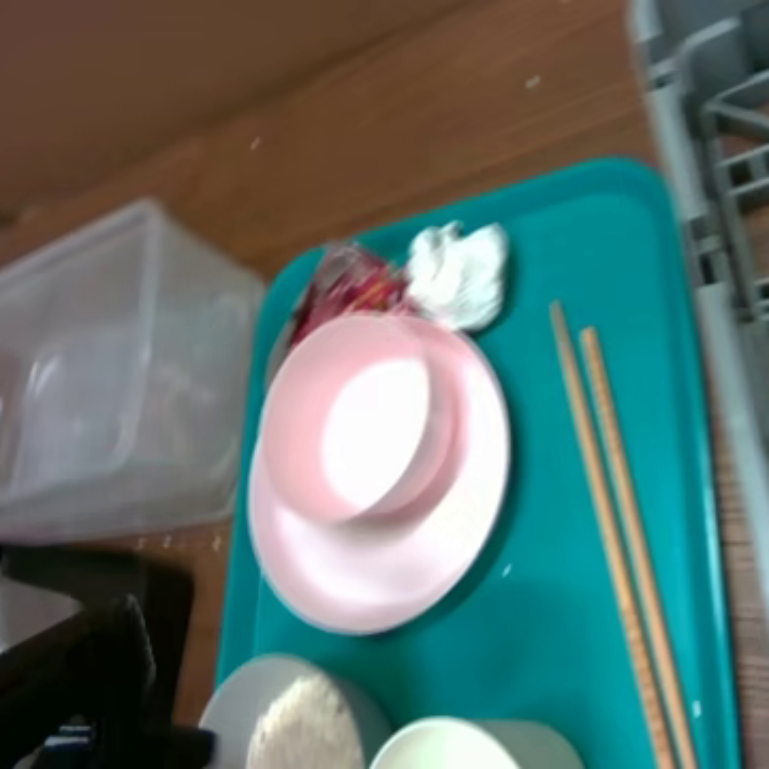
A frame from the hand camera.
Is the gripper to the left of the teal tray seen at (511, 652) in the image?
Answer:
Yes
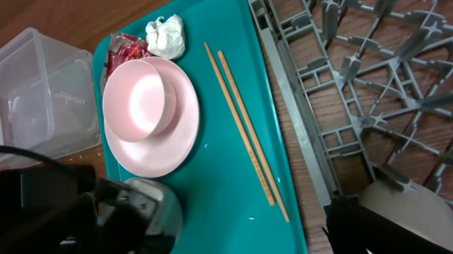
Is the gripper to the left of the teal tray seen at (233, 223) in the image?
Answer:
Yes
